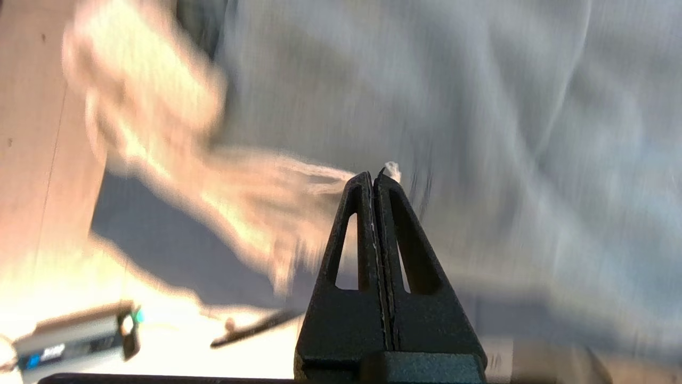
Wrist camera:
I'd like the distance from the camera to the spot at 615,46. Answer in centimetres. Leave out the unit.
19.2

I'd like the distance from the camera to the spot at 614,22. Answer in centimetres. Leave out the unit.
19.0

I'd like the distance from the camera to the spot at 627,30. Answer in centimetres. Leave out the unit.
19.1

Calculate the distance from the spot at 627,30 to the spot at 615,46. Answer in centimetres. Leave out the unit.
1.0

